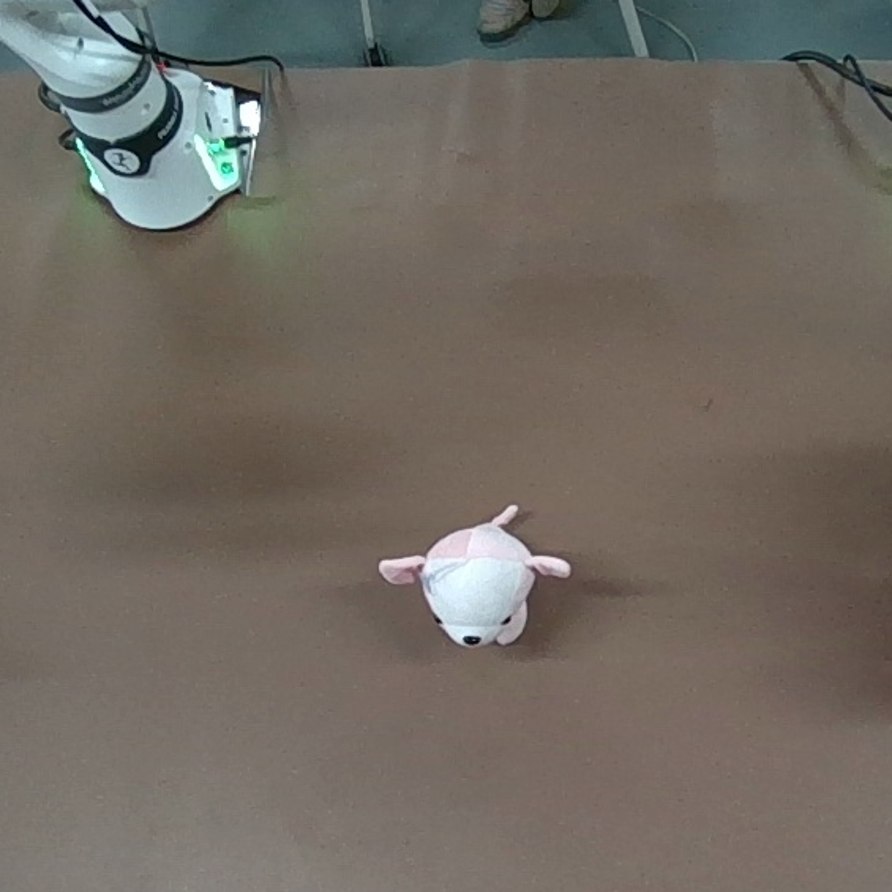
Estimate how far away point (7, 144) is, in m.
1.34
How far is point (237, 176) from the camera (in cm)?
131.0
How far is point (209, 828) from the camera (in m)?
1.04
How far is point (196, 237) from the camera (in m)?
1.29
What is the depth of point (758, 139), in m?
1.32
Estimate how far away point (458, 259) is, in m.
1.27
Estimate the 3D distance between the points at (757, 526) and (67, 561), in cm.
75.9
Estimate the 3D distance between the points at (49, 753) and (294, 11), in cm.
205.2
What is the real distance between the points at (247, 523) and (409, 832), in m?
0.39
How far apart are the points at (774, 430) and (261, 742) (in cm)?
65.2
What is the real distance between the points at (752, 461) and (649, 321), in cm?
21.4
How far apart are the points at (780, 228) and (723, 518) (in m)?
0.40
